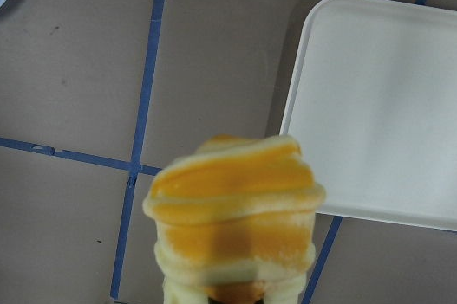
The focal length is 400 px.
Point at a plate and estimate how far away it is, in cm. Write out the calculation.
Location: (383, 109)
Edge pixels: (376, 219), (404, 3)
Size in the image = sqrt((404 - 376)**2 + (219 - 3)**2) = 218 px
Actual size ~ 22.3 cm
Depth = focal length * actual size / size in the image = 400 * 22.3 / 218 = 40.9 cm
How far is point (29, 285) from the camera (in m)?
0.506
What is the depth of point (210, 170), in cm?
14.3
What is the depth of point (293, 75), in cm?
39.3
